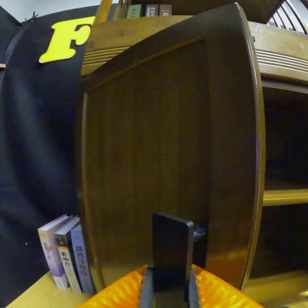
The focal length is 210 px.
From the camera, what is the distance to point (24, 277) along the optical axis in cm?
72.8

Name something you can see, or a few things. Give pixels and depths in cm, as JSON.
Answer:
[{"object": "flat dark door handle", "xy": [172, 270], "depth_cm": 10.2}]

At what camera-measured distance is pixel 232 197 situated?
0.12 m

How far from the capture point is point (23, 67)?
0.75m

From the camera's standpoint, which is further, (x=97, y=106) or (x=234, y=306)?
(x=97, y=106)

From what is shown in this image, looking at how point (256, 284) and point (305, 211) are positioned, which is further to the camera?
point (305, 211)

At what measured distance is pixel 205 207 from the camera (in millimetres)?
147

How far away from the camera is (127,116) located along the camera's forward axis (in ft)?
0.74

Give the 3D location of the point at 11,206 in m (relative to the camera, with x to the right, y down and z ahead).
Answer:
(-0.679, 0.256, 0.758)

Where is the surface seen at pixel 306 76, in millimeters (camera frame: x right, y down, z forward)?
(275, -174, 269)

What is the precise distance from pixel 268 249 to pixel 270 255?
0.05 metres

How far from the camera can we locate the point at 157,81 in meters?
0.19

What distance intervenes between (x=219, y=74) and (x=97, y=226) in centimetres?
29.9

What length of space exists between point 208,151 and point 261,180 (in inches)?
1.86

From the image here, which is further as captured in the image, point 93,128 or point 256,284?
point 256,284

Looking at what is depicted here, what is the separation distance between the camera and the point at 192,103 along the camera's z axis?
0.516ft

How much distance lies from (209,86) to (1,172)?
3.202ft

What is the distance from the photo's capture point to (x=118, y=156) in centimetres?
23.9
